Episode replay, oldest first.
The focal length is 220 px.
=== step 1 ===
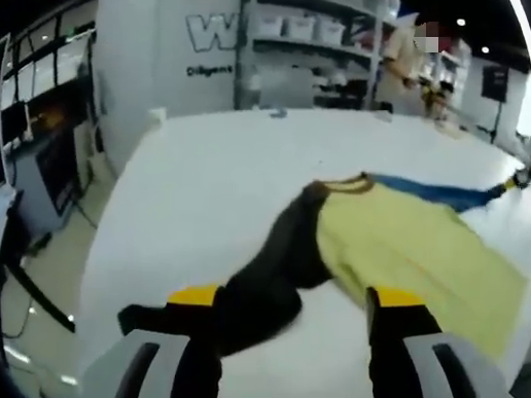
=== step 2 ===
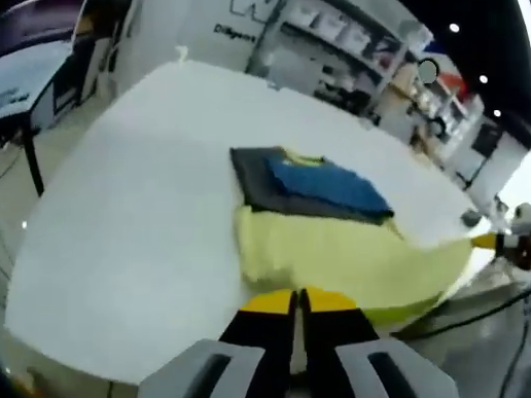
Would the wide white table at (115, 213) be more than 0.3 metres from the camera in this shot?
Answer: No
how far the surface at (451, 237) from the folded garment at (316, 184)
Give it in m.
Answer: 0.55
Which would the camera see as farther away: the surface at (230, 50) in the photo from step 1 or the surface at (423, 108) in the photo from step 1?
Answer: surface at (230, 50) in the photo from step 1
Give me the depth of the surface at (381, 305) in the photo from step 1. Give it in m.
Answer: 0.07
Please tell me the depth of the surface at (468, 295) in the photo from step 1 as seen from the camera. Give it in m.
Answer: 0.18
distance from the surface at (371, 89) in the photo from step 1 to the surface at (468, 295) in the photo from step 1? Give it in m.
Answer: 2.67
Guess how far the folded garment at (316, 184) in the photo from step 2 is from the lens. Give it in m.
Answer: 0.41
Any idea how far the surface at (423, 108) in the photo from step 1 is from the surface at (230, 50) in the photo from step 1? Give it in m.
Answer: 2.12
